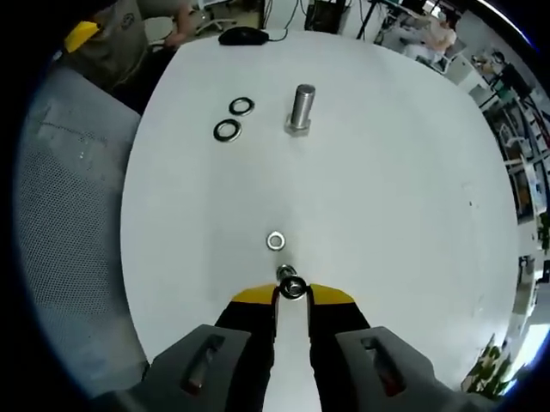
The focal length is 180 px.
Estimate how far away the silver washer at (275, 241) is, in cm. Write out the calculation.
True span ≈ 2.1 cm
Endpoints: (268, 234), (283, 248)
Apparent span = sqrt((283 - 268)^2 + (248 - 234)^2) = 21 px
Distance = focal length * true span / apparent span = 180 * 2.1 / 21 = 18.0 cm
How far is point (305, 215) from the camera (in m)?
0.188
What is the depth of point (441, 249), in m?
0.195
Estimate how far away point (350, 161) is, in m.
0.208
